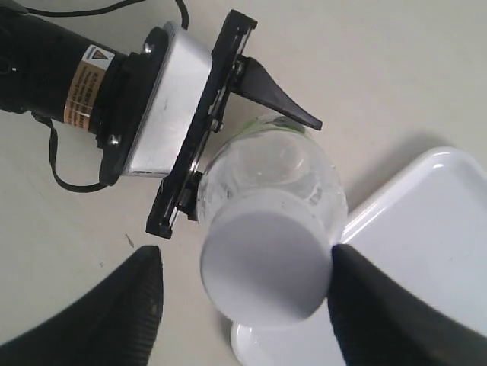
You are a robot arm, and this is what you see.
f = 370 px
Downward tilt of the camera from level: 87 deg
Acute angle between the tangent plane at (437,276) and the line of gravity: 89 deg
